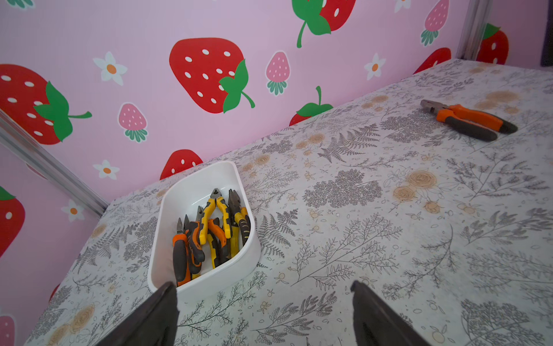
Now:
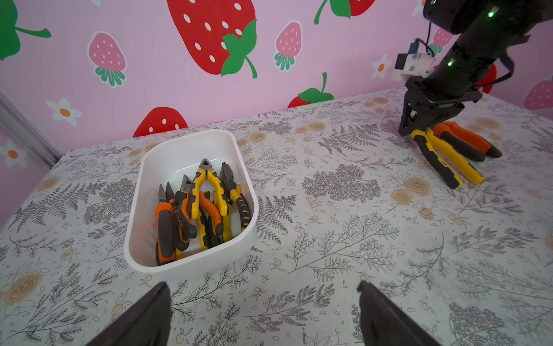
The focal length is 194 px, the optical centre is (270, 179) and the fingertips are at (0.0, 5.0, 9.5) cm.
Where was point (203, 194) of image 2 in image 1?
[212, 221]
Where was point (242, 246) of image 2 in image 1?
[244, 264]
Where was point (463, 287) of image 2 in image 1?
[477, 281]
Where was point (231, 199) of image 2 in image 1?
[235, 221]
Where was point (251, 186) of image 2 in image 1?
[250, 207]
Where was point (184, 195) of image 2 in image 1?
[195, 224]
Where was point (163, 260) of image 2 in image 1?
[178, 283]
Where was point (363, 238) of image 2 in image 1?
[364, 242]
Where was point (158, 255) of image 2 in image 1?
[176, 280]
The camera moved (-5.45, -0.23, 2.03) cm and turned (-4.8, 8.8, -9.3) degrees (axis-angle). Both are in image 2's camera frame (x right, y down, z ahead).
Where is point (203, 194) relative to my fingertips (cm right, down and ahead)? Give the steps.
Match in image 1: (212, 221)
Lens distortion: small
With the camera's turn undone = (212, 221) rotated by (4.8, -8.8, 9.3) degrees = (174, 194)
Disparity in x = 174 − 203 = -29 px
Pixels from centre = 174 − 270 = -96 px
Depth = (focal length × move right − pixels from centre × move ahead) ÷ disparity = (194 × (-5.45) − (-96) × 2.03) ÷ (-29) = (-1057.3 − (-194.88)) ÷ (-29) = -862.42 ÷ (-29) = 29.7 cm
Right of the camera = (x − centre x) × depth ÷ focal length = (203 − 270) × 29.7 ÷ 194 = -10.3 cm
Down from the camera = (y − centre y) × depth ÷ focal length = (194 − 179) × 29.7 ÷ 194 = 2.3 cm
From the fingertips = (right, down, depth) − fingertips = (-10.3, 2.3, 29.7) − (0.0, 5.0, 9.5) = (-10.3, -2.7, 20.2) cm
Between the fingers? no
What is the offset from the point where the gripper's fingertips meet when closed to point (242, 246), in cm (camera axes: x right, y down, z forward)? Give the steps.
Match in image 1: (244, 264)
Lens distortion: small
With the camera's turn undone = (244, 264) rotated by (4.8, -8.8, 9.3) degrees = (202, 240)
Disparity in x = 202 − 242 = -40 px
Pixels from centre = 202 − 270 = -68 px
Depth = (focal length × move right − pixels from centre × move ahead) ÷ disparity = (194 × (-5.45) − (-68) × 2.03) ÷ (-40) = (-1057.3 − (-138.04)) ÷ (-40) = -919.26 ÷ (-40) = 23.0 cm
Right of the camera ≈ -3.3 cm
Down from the camera ≈ 7.5 cm
From the fingertips = (right, down, depth) − fingertips = (-3.3, 7.5, 23.0) − (0.0, 5.0, 9.5) = (-3.3, 2.5, 13.5) cm
Between the fingers? no
